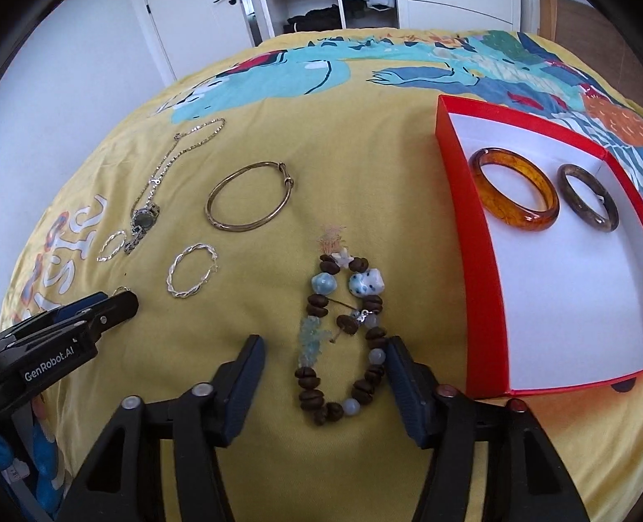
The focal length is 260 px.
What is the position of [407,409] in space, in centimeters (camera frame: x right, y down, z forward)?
(2.9, 5.0, 7.2)

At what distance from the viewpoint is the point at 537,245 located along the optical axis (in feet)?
0.368

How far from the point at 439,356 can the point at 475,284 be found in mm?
35

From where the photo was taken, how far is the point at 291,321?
0.115 m

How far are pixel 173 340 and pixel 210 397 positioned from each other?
0.226 feet

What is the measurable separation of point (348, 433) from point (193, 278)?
0.121 meters

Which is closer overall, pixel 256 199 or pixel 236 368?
pixel 236 368

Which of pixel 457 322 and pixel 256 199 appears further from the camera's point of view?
pixel 256 199

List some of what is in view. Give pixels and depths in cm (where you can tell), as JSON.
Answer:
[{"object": "amber bangle", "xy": [515, 217]}, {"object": "dark bangle", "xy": [587, 219]}, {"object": "red box", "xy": [455, 168], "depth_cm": 12.8}]

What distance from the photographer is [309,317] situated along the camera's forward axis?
11.5 cm

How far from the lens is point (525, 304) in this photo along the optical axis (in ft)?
0.319

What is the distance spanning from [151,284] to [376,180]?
6.51 inches

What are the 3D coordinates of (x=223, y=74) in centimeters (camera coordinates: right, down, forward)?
(-24.9, -47.8, 48.4)

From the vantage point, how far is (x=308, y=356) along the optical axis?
0.105m

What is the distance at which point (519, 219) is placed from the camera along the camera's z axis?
0.383ft

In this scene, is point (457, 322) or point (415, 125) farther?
point (415, 125)

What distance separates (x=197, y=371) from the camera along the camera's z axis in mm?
106

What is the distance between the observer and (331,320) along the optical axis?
0.370 ft
